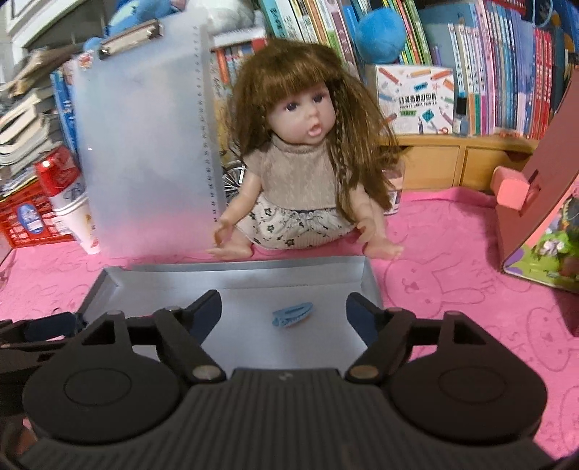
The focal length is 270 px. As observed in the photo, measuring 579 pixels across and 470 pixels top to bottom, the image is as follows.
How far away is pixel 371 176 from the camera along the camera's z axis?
0.28 metres

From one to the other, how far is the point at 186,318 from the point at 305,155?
21.6 centimetres

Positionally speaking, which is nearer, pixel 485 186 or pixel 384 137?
pixel 384 137

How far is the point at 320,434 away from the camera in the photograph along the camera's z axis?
1.50 inches

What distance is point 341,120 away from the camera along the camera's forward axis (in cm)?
25.4

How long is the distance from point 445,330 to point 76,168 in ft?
1.44

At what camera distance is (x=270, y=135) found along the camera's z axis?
271 millimetres

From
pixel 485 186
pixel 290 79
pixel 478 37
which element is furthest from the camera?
pixel 485 186

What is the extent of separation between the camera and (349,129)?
258 mm

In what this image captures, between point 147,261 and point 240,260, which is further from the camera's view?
point 147,261

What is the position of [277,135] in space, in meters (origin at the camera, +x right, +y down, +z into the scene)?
(-0.010, -0.100, 0.270)

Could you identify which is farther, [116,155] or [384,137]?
[116,155]

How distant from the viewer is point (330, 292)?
0.25m

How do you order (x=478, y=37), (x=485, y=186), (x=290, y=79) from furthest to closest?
(x=485, y=186) → (x=478, y=37) → (x=290, y=79)

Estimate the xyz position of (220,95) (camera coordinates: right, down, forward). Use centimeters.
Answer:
(-8.0, -16.2, 28.9)

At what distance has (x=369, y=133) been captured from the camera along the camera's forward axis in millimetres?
263

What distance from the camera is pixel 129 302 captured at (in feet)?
0.86

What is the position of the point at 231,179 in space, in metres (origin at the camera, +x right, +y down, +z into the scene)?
(-0.069, -0.064, 0.329)

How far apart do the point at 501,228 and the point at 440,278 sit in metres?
0.11

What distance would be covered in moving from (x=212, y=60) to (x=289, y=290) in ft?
0.90

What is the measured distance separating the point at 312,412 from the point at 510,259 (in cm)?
28.9

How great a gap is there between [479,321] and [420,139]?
0.24 m

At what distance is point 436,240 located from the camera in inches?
11.45
